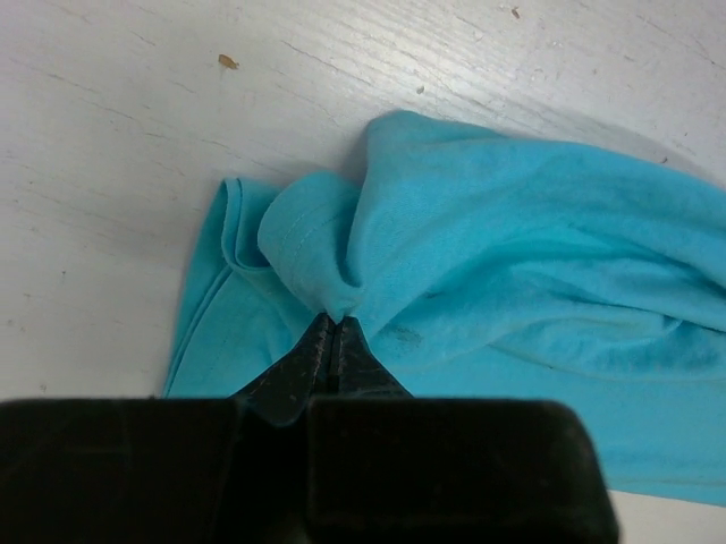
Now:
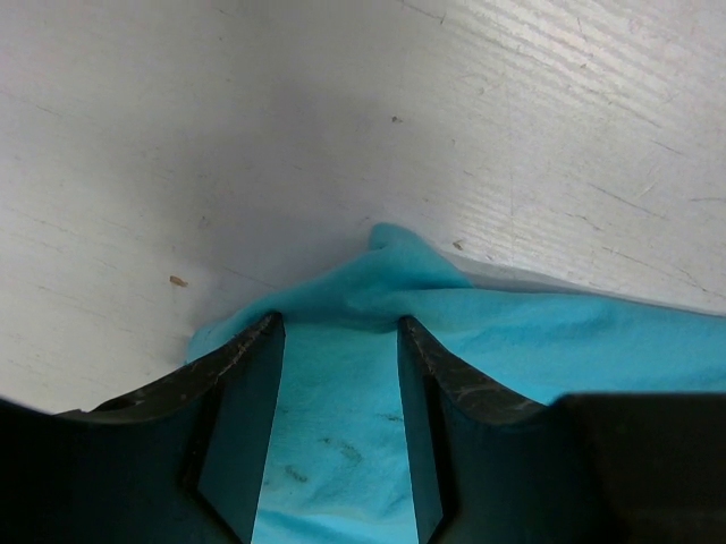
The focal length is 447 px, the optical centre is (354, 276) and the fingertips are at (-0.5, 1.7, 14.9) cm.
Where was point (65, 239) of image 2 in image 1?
[95, 4]
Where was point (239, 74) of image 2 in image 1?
out of view
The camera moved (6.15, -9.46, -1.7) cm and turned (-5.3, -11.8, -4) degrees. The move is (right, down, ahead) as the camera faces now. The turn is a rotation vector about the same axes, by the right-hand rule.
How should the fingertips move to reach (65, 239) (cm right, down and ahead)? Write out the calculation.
Match in image 1: (95, 4)
Lens distortion: small
Without the rotation = (95, 4) rotated by (5.3, 11.8, 4) degrees = (214, -42)
Disparity in y = -42 − 239 = -281 px
Pixels from centre = -42 − 276 = -318 px
Depth = (focal length × move down − pixels from centre × move ahead) ÷ disparity = (447 × (-9.46) − (-318) × (-1.7)) ÷ (-281) = (-4228.62 − 540.6) ÷ (-281) = -4769.22 ÷ (-281) = 17.0 cm
Right of the camera = (x − centre x) × depth ÷ focal length = (65 − 354) × 17.0 ÷ 447 = -11.0 cm
Down from the camera = (y − centre y) × depth ÷ focal length = (239 − 276) × 17.0 ÷ 447 = -1.4 cm
From the fingertips = (right, down, depth) − fingertips = (-11.0, -1.4, 17.0) − (-0.5, 1.7, 14.9) = (-10.5, -3.1, 2.1) cm
If I closed now, would that point be between the fingertips? no
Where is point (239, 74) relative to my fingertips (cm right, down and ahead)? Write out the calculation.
Match in image 1: out of view, so can't triangulate
Depth ≈ 13.3 cm
Right of the camera = (x − centre x) × depth ÷ focal length = (239 − 354) × 13.3 ÷ 447 = -3.4 cm
Down from the camera = (y − centre y) × depth ÷ focal length = (74 − 276) × 13.3 ÷ 447 = -6.0 cm
From the fingertips = (right, down, depth) − fingertips = (-3.4, -6.0, 13.3) − (-0.5, 1.7, 14.9) = (-2.9, -7.7, -1.6) cm
If I closed now, would that point be between the fingertips? no
